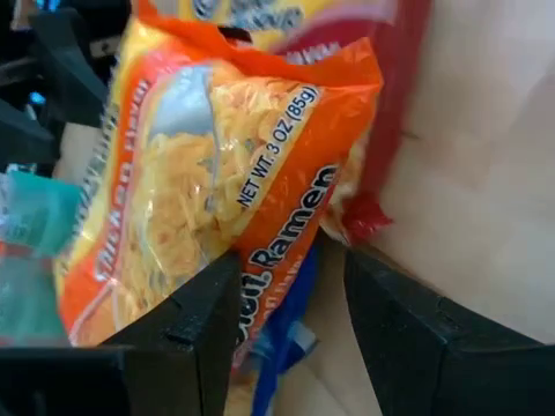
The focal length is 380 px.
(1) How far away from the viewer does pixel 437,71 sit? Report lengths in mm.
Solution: ~124mm
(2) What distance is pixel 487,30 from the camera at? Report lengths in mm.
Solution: ~114mm
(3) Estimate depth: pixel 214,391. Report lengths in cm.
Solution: ~7.0cm
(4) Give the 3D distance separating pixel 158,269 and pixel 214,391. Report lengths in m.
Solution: ~0.053m
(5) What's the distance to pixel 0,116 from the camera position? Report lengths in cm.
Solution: ~15.3cm
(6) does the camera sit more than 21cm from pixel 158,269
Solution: no
